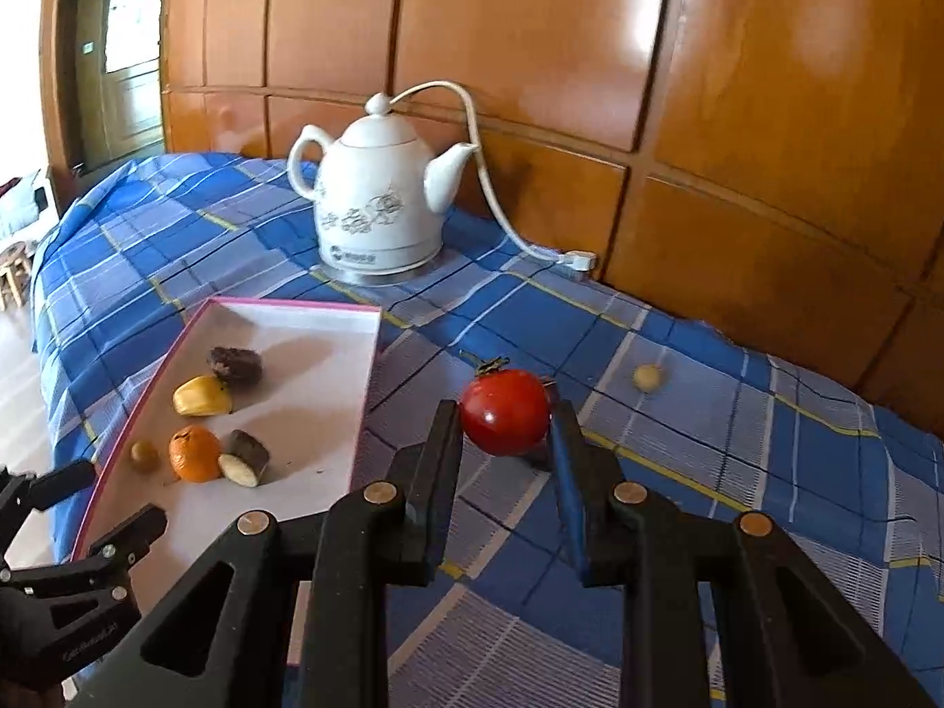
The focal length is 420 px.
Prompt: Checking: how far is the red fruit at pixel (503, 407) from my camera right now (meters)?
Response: 0.108 m

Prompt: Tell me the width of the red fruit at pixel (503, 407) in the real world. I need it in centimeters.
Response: 2.4 cm

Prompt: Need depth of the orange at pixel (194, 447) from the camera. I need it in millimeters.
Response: 211 mm

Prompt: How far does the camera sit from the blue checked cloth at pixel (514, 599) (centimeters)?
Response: 20.8 cm

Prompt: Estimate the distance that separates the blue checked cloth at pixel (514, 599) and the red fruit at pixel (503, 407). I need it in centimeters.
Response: 18.2 cm

